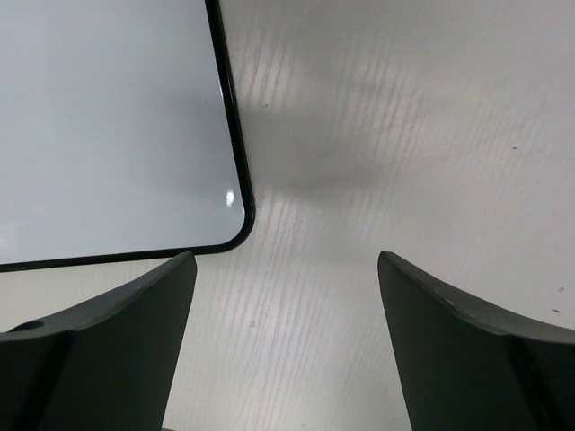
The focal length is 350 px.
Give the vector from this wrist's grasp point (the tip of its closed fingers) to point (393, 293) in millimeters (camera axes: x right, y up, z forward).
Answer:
(40, -9, -20)

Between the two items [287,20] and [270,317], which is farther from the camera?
[270,317]

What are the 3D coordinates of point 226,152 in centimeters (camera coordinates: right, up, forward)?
(-3.3, 3.7, 18.8)

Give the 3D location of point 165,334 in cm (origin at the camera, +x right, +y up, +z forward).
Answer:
(-4.1, -3.8, 11.5)

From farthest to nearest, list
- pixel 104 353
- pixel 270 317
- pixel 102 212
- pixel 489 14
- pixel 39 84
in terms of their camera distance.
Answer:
1. pixel 270 317
2. pixel 102 212
3. pixel 39 84
4. pixel 489 14
5. pixel 104 353

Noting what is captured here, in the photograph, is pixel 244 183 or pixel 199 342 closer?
pixel 244 183

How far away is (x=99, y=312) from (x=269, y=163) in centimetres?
12.3

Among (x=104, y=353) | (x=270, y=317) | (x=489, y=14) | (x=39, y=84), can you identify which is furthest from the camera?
(x=270, y=317)

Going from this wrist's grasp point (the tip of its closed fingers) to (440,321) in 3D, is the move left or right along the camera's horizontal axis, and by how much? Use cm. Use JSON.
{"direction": "right", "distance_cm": 4.0}

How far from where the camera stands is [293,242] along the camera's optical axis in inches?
8.18

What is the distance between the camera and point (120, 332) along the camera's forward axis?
86 mm

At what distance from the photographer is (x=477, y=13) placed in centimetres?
15.8

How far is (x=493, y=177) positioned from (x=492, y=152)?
0.014 metres

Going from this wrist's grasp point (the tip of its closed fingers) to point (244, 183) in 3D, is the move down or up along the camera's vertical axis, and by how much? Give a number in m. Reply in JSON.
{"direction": "up", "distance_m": 0.038}

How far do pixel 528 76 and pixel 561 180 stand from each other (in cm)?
6.0

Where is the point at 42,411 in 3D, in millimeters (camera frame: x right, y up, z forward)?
(-45, -35, 63)

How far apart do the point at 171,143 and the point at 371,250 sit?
0.128 m

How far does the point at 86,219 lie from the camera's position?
0.685 ft

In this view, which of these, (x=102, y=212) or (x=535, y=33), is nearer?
(x=535, y=33)

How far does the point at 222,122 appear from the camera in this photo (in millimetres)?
182

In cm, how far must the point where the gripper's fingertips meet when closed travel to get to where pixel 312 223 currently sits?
5.7

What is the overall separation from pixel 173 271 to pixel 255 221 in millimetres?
85

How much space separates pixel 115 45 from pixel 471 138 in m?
0.185

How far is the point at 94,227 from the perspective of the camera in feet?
0.691

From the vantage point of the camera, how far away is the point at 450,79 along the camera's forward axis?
16.9 centimetres

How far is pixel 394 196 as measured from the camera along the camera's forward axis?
7.63 inches

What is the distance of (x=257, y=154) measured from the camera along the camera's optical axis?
188mm
